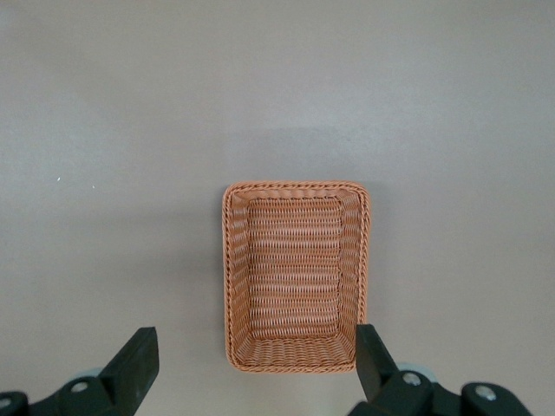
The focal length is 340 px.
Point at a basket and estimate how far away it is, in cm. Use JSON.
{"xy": [296, 236], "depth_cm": 60.4}
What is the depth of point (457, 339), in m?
0.625
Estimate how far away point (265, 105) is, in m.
0.575
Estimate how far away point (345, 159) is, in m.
0.585
